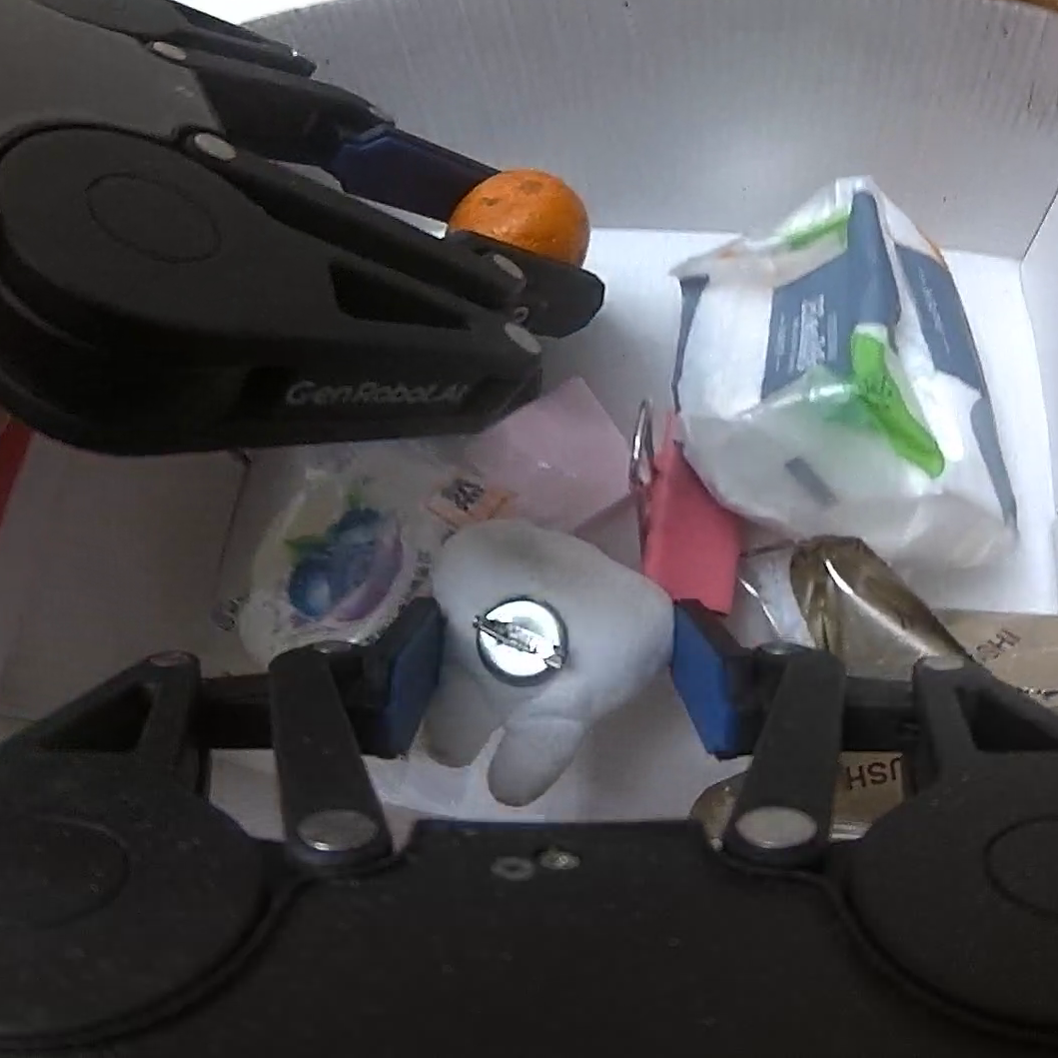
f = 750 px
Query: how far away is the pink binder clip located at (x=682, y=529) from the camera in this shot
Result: 17.7cm
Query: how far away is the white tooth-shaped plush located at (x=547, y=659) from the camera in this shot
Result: 12.4cm
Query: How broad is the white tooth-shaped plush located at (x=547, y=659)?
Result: 3.8cm
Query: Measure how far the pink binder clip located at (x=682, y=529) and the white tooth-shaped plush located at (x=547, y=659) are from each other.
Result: 6.3cm
